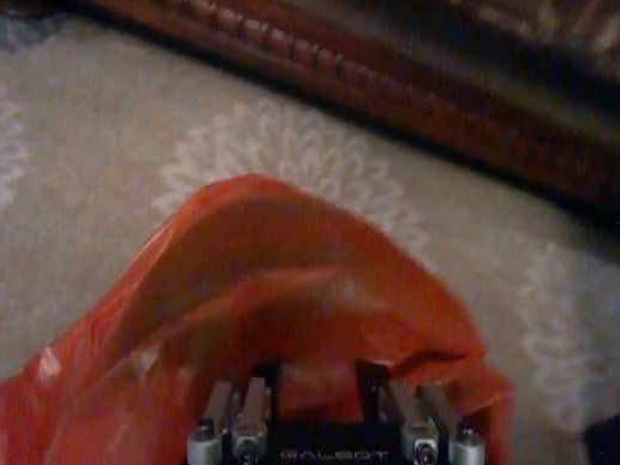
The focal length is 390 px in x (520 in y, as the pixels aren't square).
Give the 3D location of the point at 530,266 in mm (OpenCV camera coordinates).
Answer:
(413, 48, 736)

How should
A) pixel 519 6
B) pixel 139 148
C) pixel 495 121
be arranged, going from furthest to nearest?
pixel 495 121
pixel 139 148
pixel 519 6

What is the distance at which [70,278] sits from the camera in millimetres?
458

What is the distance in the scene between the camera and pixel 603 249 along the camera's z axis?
0.83 metres

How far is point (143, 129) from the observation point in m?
0.61

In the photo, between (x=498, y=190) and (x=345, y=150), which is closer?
(x=345, y=150)

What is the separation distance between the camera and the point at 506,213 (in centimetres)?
79.5

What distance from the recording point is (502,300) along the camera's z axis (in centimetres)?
66.9

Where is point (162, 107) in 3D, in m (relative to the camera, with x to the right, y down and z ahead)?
(-0.246, -0.156, 0.649)

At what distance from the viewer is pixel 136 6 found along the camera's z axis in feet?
1.95

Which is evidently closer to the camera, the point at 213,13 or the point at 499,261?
the point at 213,13

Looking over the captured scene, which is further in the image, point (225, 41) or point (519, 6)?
point (225, 41)

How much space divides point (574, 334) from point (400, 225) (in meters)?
0.34

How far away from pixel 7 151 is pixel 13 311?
192 millimetres

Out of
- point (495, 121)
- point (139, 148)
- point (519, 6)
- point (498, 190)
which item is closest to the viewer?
point (519, 6)

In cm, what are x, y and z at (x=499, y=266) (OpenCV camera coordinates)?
(34.3, 4.6, 71.1)

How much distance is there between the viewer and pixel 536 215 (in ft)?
2.69

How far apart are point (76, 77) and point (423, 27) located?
21.71 inches

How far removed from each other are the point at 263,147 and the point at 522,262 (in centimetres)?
50.4

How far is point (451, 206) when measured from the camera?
0.76 metres

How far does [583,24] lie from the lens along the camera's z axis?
493 millimetres

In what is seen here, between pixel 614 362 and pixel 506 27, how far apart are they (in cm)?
48.9

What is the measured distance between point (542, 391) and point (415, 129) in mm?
373
